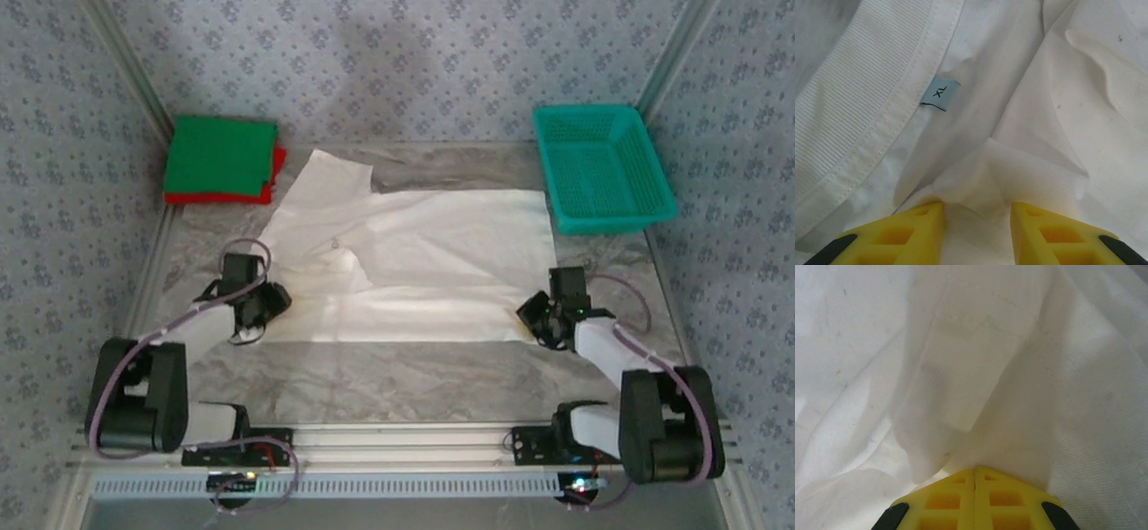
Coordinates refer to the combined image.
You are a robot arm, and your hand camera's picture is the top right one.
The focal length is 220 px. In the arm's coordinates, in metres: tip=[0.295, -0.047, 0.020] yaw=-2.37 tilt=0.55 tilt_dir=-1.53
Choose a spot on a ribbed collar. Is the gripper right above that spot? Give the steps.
Ribbed collar: pixel (861, 111)
Where the gripper would land: (975, 213)
Gap right in the image ≈ -0.044 m
Gap up in the image ≈ 0.045 m
Image right, in the arm's axes = (cos(yaw), sin(yaw)) = (cos(-2.37), sin(-2.37)) = (-0.717, -0.697)
Image up, in the arm's axes = (-sin(yaw), cos(yaw)) = (0.697, -0.717)
Move = gap right × image right + gap up × image up = -0.044 × (-0.717, -0.697) + 0.045 × (0.697, -0.717) = (0.063, -0.002) m
New position = tip + move = (0.295, -0.047) + (0.063, -0.002) = (0.358, -0.049) m
Distance to move = √(0.063² + (-0.002)²) = 0.063 m
Lined up (within 0.02 m)? 0.063 ≥ 0.02, so no
